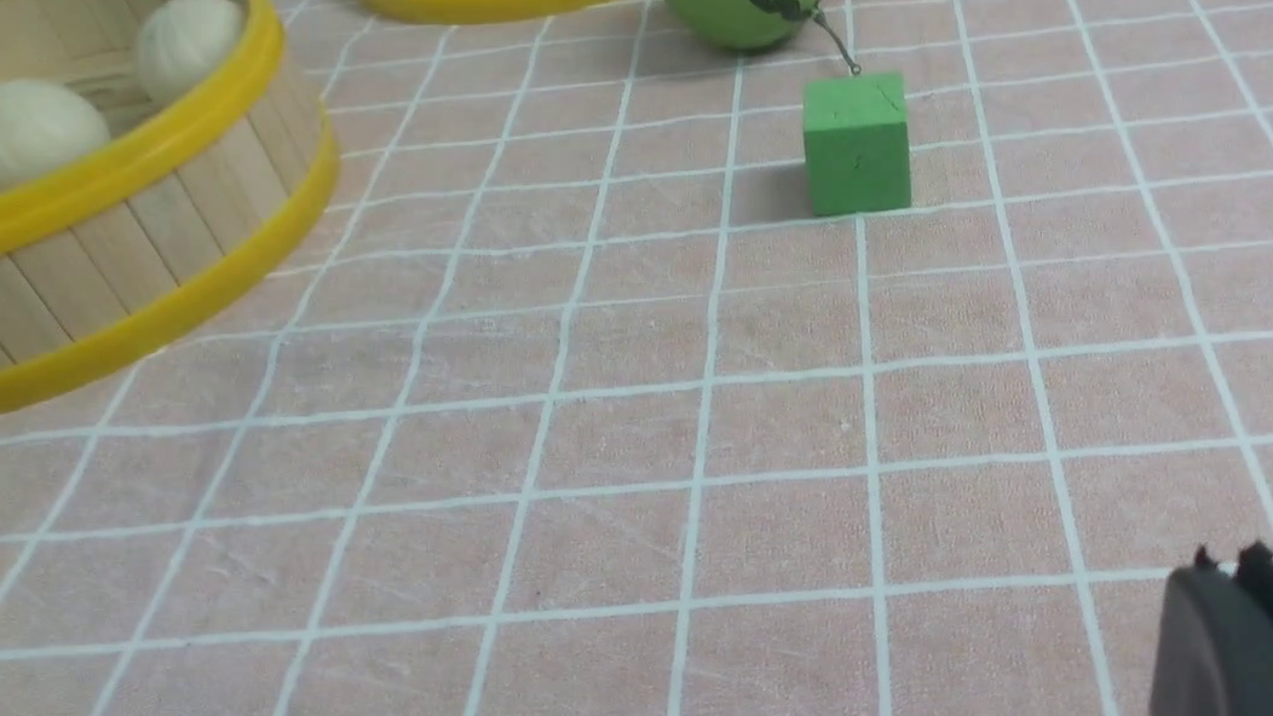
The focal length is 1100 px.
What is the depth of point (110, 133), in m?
0.466
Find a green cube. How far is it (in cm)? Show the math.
Pixel: (856, 110)
Edges: (850, 77), (862, 211)
Apparent size = √((862 - 850)² + (211 - 77)²) = 135 px
Real size ≈ 4.8 cm
Distance from the camera = focal length · real size / apparent size = 1100 · 4.8 / 135 = 39.1 cm
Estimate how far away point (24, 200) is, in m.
0.347
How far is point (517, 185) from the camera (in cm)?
44.4
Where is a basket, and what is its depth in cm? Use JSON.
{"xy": [147, 234], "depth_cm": 37.7}
